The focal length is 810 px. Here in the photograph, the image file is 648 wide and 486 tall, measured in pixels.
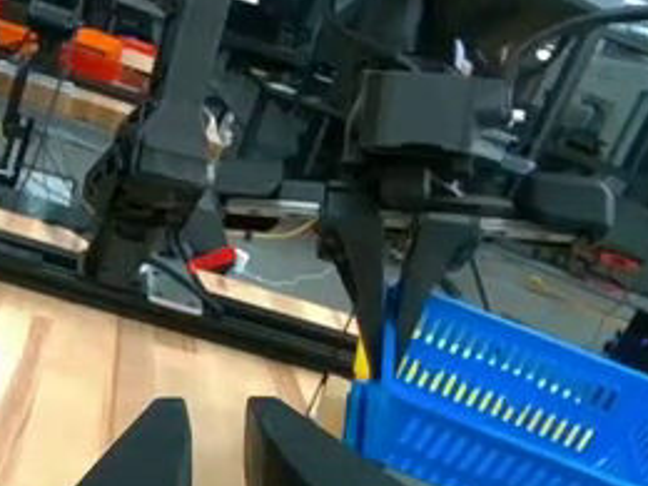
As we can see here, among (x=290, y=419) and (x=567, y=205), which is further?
(x=567, y=205)

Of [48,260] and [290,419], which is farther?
[48,260]

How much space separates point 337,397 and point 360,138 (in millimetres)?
260

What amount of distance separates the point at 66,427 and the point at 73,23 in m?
1.29

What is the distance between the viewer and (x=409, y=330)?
1.283 ft

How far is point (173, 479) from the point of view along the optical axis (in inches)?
3.08

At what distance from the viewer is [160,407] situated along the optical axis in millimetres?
100

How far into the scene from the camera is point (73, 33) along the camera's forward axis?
1.60 meters

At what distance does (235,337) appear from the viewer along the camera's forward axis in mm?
714

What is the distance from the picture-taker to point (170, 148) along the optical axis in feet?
2.10

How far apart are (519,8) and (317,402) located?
36.0cm

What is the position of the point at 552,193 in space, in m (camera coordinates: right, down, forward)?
(0.101, -0.022, 0.404)

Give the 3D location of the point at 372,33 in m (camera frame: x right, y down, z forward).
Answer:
(0.021, -0.103, 0.425)

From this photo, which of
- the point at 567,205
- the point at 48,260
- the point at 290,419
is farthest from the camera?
the point at 48,260

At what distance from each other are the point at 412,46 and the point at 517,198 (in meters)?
0.09

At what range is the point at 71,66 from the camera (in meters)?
1.62

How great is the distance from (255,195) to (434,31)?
118 mm

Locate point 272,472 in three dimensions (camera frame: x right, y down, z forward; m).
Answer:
(-0.006, 0.025, 0.087)

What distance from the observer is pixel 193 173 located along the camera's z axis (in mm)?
650

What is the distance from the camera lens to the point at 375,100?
38.3 centimetres

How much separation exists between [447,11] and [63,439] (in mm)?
318

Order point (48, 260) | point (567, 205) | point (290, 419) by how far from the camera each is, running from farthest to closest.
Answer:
point (48, 260), point (567, 205), point (290, 419)
